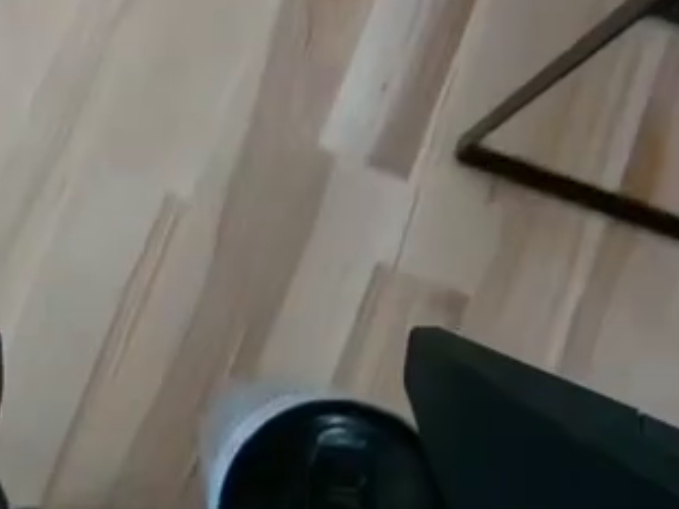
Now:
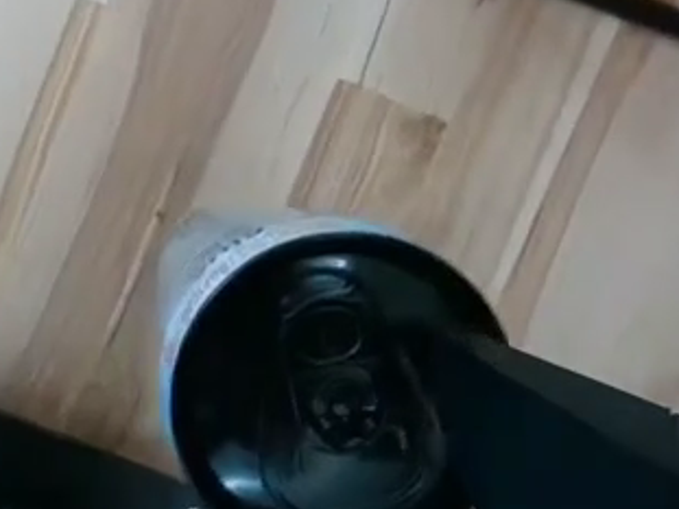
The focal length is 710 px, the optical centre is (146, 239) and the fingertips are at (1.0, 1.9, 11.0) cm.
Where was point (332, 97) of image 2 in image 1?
[373, 276]
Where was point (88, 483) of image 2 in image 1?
out of view
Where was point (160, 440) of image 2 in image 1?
out of view
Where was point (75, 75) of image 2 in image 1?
[162, 257]
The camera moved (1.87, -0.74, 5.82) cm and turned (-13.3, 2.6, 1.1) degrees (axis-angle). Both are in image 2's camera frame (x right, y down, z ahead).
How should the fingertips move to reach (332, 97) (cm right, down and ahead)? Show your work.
Same point in image 1: (373, 276)
Lens distortion: small
Corrected for the turn = (373, 276) rotated by (13.3, -2.6, -1.1) degrees = (340, 106)
Shift in y = 106 - 97 = 9 px, too small to triangulate
Estimated depth: about 26.1 cm
Right of the camera = (x - centre x) * depth / focal length = (332 - 146) * 26.1 / 710 = 6.8 cm
Down from the camera = (y - centre y) * depth / focal length = (97 - 239) * 26.1 / 710 = -5.2 cm
From the fingertips = (right, down, depth) - fingertips = (6.8, -5.2, 26.1) - (1.0, 1.9, 11.0) = (5.8, -7.1, 15.1) cm
Between the fingers? no
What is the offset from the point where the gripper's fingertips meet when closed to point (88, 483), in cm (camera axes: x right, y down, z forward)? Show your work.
Same point in image 1: out of view, so can't triangulate
Estimated depth: about 24.8 cm
Right of the camera = (x - centre x) * depth / focal length = (88 - 146) * 24.8 / 710 = -2.0 cm
Down from the camera = (y - centre y) * depth / focal length = (483 - 239) * 24.8 / 710 = 8.5 cm
From the fingertips = (right, down, depth) - fingertips = (-2.0, 8.5, 24.8) - (1.0, 1.9, 11.0) = (-3.0, 6.6, 13.8) cm
Between the fingers? no
